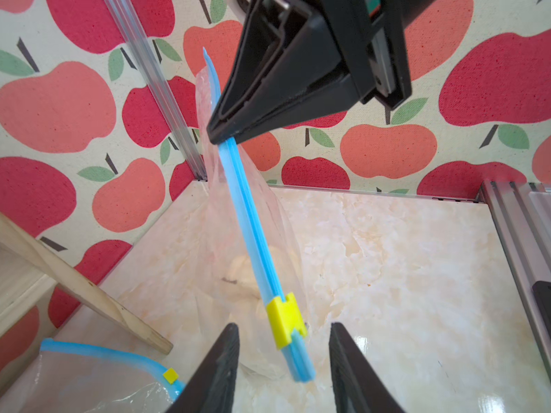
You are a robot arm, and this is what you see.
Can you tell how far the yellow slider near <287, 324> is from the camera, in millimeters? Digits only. 89
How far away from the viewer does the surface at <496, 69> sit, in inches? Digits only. 13.2
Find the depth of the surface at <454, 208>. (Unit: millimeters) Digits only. 425
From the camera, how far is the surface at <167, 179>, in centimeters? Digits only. 66.0
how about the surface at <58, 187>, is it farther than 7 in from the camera yes
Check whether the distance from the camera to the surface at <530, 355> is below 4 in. no
